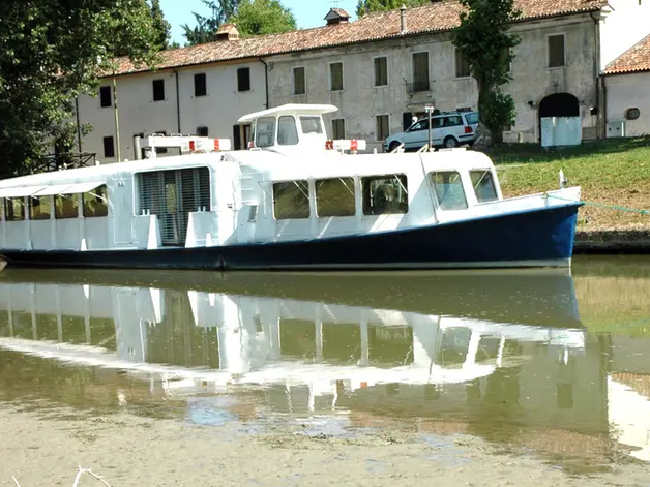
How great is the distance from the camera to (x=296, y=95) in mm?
50107

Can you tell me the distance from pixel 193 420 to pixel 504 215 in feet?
38.7

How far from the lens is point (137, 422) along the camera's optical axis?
9207 mm

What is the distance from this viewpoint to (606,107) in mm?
41448

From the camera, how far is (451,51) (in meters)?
45.0

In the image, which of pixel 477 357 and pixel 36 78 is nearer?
pixel 477 357

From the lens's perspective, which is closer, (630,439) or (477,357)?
(630,439)

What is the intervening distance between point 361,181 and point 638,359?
10.6 meters

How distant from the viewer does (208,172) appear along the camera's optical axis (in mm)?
23556

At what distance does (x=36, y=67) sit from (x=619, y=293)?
83.3ft

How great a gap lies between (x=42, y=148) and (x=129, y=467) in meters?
35.5

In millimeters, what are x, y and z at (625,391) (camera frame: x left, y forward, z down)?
(-2827, 9942, 1392)

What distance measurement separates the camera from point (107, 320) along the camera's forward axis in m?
16.7

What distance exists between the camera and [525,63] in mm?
43009

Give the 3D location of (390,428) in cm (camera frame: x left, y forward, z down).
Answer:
(-55, 874, 154)

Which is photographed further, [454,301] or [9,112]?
[9,112]

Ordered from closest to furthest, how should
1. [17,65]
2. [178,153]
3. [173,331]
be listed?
[173,331]
[17,65]
[178,153]

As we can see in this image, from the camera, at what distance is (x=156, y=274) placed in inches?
953

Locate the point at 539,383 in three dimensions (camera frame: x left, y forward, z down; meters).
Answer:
(-2.13, 10.47, 1.39)

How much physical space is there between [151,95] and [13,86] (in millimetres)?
18742

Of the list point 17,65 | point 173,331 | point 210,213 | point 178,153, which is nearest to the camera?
point 173,331

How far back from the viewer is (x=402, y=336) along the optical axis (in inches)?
544

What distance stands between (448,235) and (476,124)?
66.4ft
